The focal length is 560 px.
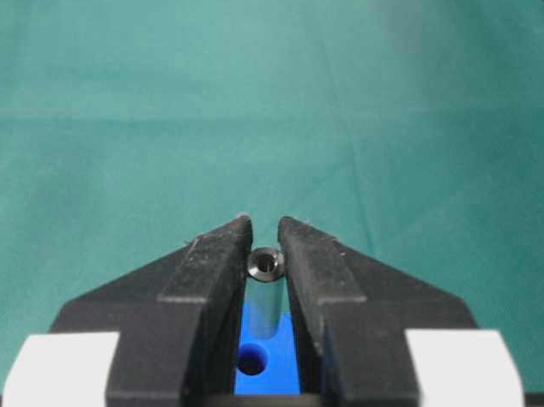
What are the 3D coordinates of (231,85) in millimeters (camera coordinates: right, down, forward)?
(-27, -79, 375)

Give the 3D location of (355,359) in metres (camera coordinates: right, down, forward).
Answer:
(0.011, 0.020, 0.070)

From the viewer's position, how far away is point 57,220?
0.301m

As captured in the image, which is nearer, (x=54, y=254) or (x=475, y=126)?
(x=54, y=254)

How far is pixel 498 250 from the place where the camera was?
327mm

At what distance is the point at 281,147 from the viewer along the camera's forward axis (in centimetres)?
34.9

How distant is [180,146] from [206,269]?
0.812 feet

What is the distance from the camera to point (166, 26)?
1.310 ft

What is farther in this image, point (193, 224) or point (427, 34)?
point (427, 34)

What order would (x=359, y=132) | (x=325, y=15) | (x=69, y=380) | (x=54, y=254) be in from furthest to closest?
(x=325, y=15) > (x=359, y=132) > (x=54, y=254) > (x=69, y=380)

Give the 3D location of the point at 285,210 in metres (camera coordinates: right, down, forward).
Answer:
(0.008, 0.004, 0.323)

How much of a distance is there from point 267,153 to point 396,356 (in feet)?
0.919

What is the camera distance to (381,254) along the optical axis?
315 millimetres

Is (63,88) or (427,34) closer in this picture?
(63,88)

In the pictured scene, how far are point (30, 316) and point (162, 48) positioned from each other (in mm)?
204

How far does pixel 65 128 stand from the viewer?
33.7 cm

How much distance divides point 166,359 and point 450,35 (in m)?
0.422

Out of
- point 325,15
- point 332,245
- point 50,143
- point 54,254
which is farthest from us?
point 325,15

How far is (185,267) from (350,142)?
0.890 ft

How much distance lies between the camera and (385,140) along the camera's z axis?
36.4 cm

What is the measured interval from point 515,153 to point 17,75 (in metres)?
0.328

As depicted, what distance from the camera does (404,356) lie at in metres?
0.070

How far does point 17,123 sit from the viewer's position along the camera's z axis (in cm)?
33.4
